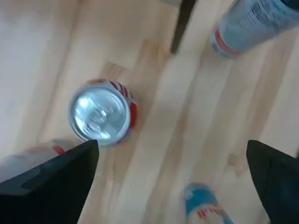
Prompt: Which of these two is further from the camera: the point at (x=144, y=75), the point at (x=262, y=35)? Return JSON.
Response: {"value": "point at (x=144, y=75)"}

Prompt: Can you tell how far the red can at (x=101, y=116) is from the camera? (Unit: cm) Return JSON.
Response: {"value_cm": 16.8}

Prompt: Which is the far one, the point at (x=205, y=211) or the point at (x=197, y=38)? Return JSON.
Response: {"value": "point at (x=197, y=38)"}

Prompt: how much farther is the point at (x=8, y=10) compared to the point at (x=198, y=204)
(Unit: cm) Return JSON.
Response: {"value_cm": 3.9}

